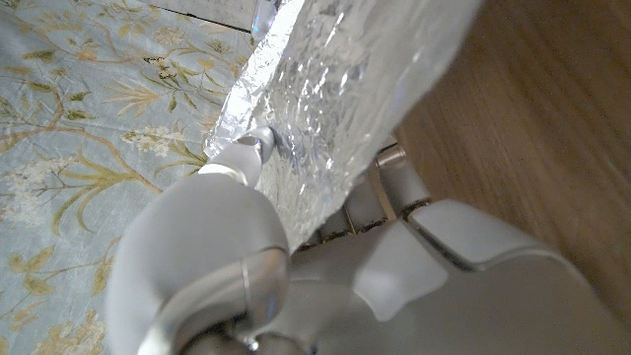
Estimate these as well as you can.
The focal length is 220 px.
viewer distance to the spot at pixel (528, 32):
15.4 centimeters.
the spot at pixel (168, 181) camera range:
42.7 centimeters.
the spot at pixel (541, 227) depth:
13.6 centimeters.
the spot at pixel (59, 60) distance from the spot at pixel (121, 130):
21.4 centimeters.
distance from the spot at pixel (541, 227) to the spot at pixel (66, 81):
74.6 centimeters.
